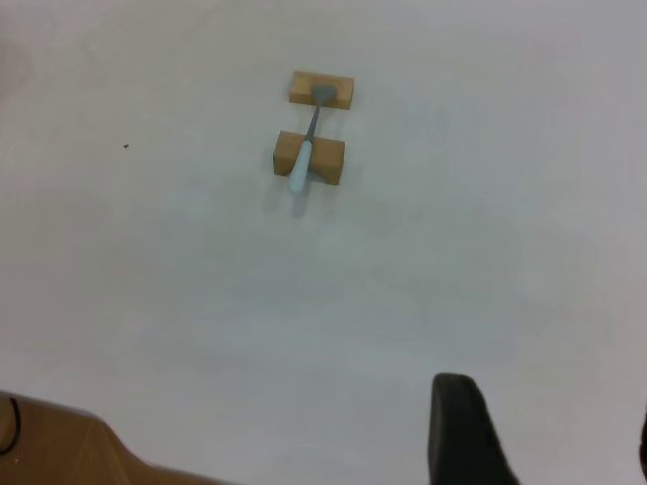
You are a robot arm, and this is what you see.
- which of the spot at (x=451, y=155) and the spot at (x=456, y=21) does the camera see from farther away
Answer in JSON.
- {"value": "spot at (x=456, y=21)"}
- Which lies at a shorter distance from the camera: the spot at (x=483, y=357) or the spot at (x=288, y=132)? Answer in JSON.
- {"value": "spot at (x=483, y=357)"}
- Estimate the distance from the camera to the spot at (x=226, y=317). Answer in millimetres. A rough figure will do. Answer in JSON.
- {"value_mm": 495}
